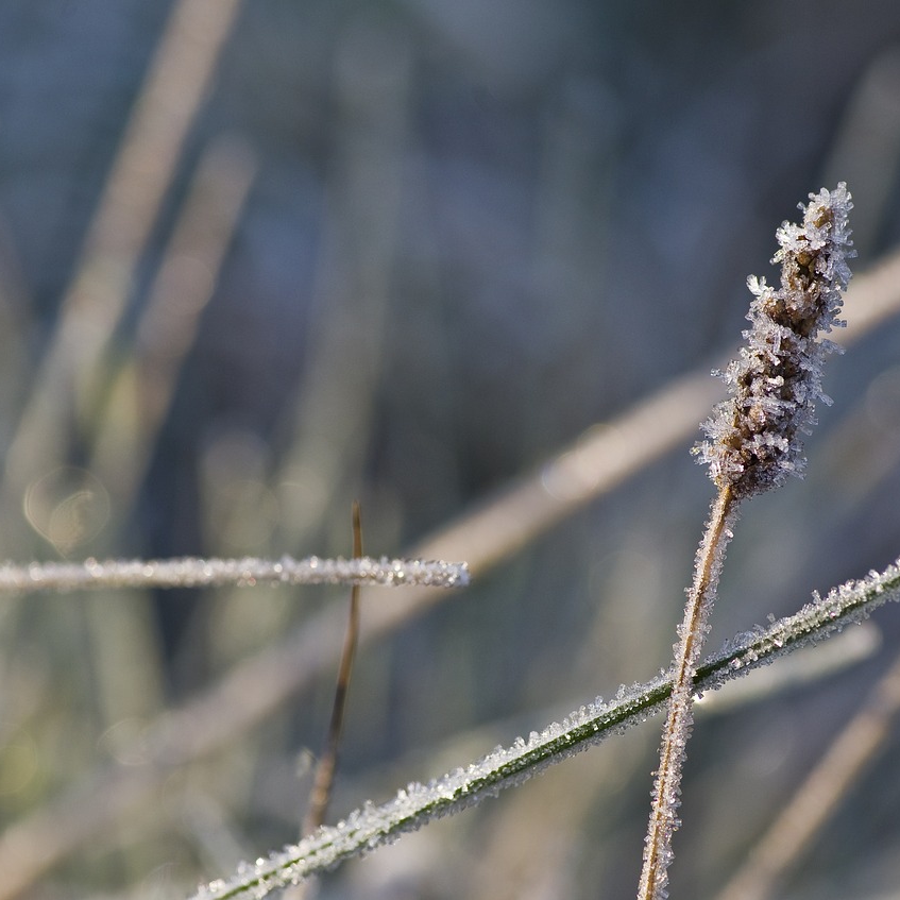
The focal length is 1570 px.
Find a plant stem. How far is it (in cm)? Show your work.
Pixel: (340, 694)
Edges: (316, 830), (359, 506)
Span in the image = √((359 - 316)² + (830 - 506)²) = 327 px
True span ≈ 2.6 cm
Distance from the camera = focal length × true span / span in the image = 1570 × 2.6 / 327 = 12.5 cm
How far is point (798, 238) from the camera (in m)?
0.10
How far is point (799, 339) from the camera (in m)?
0.10
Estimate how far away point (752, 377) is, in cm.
9.6
